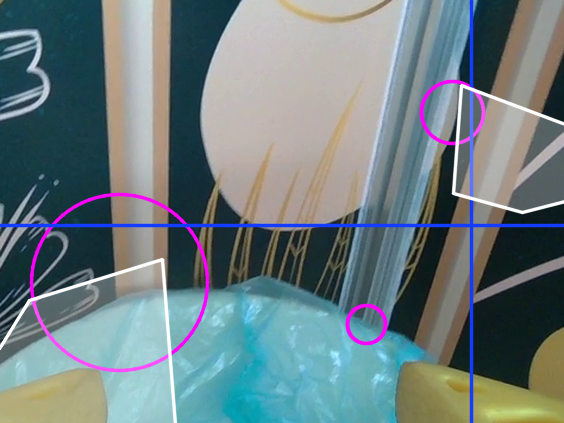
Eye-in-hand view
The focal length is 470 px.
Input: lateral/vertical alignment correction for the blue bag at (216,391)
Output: Shift 1.6 cm left and 14.0 cm down.
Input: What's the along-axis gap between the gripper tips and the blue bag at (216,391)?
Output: About 13.1 cm.
